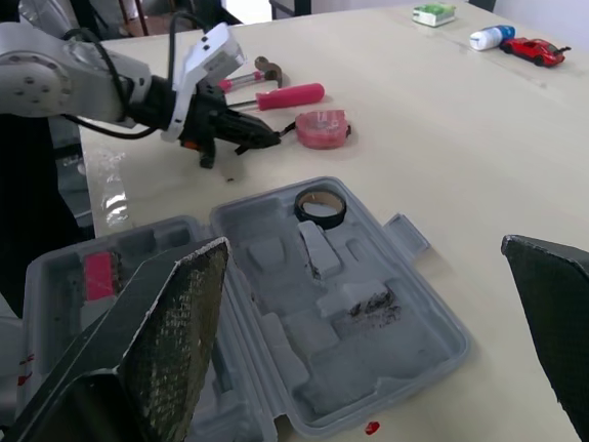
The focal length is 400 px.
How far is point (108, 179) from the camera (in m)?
0.398
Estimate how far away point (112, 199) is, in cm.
37.7
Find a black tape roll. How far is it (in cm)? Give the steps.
Location: (312, 195)
Edges: (295, 199), (345, 215)
Size in pixels = √((345 - 295)² + (215 - 199)²) = 52 px
Physical size ≈ 4.5 cm
Depth = focal length · physical size / size in pixels = 400 · 4.5 / 52 = 34.6 cm
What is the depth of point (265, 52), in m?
0.648
